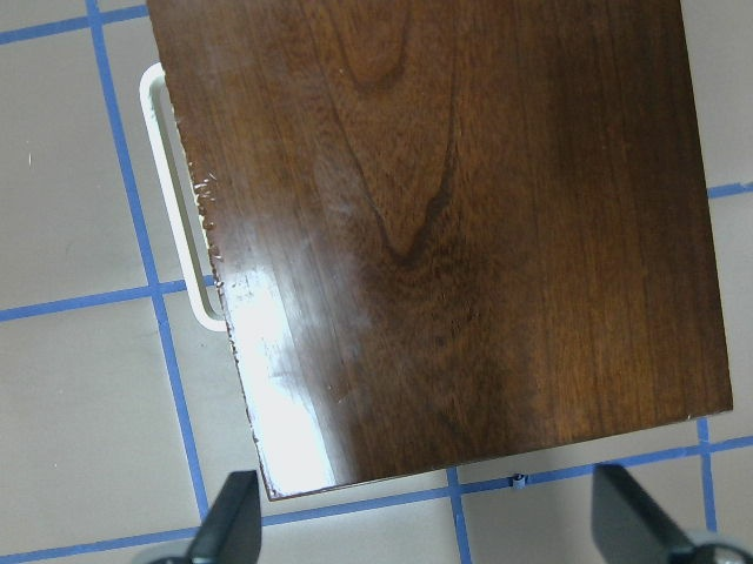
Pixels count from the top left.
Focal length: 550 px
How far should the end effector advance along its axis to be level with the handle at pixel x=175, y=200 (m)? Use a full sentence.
Only counting the approach direction, the handle at pixel x=175, y=200 is forward of the fingertip plane by 0.188 m.
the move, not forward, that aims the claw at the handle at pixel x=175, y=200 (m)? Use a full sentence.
Getting the TCP in line with the handle at pixel x=175, y=200 takes 0.140 m to the left and 0.089 m up.
